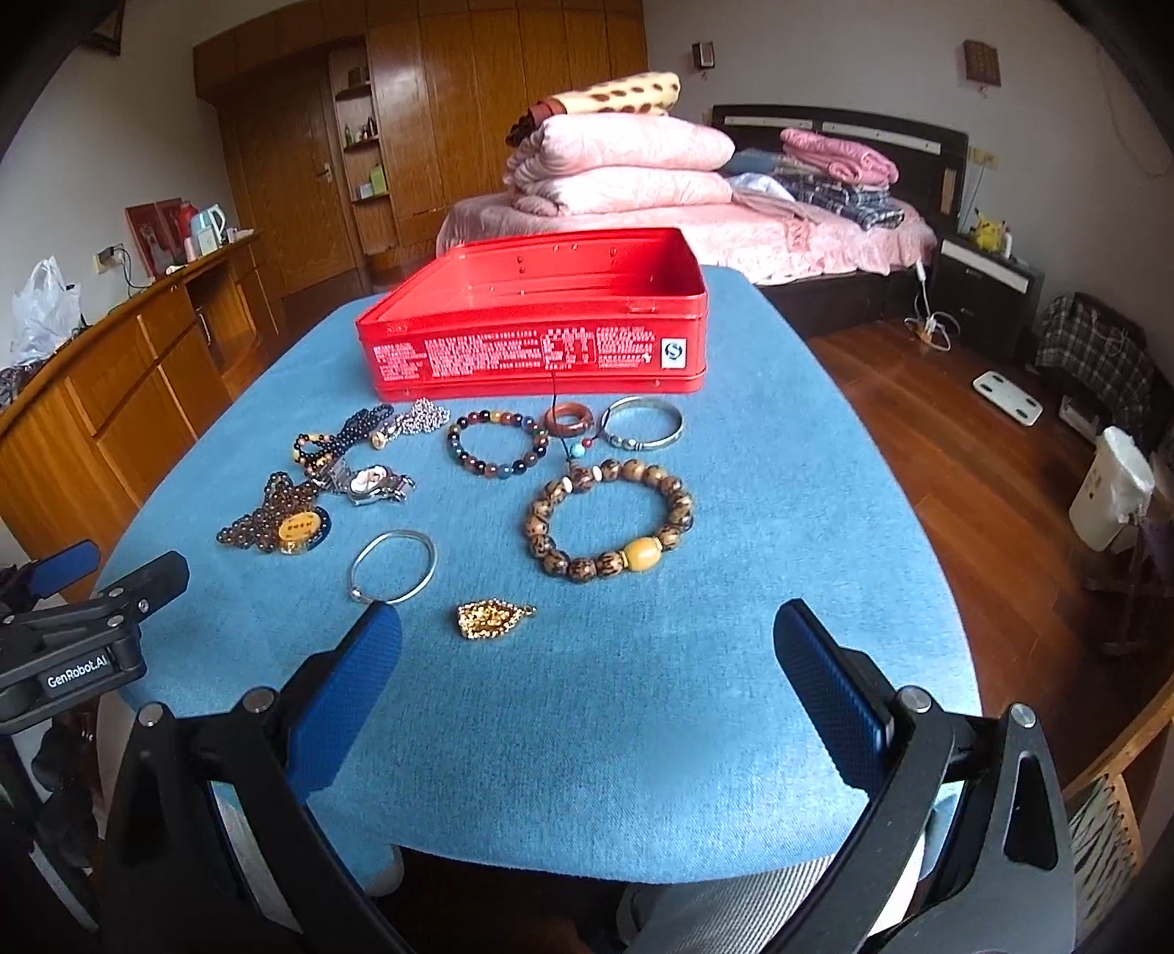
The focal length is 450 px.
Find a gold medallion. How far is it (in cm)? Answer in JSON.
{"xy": [298, 533], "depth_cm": 21.6}
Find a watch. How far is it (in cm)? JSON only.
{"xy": [371, 481], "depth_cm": 24.2}
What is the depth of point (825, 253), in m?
1.240
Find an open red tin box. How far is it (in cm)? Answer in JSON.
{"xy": [536, 323], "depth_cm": 26.7}
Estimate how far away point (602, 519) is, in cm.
21.4
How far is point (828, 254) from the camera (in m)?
1.249
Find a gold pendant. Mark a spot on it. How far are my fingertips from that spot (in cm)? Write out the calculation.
Where the fingertips would meet: pixel (592, 605), depth ≈ 12.9 cm
Gold pendant: pixel (494, 618), depth ≈ 17.4 cm
Forward = object depth - fingertip depth = 17.4 - 12.9 = 4.5 cm
Right of the fingertips ≈ -3.9 cm
Down from the fingertips ≈ 1.9 cm
Straight-line distance = √(forward² + right² + down²) = √(4.5² + (-3.9)² + 1.9²) = 6.3 cm
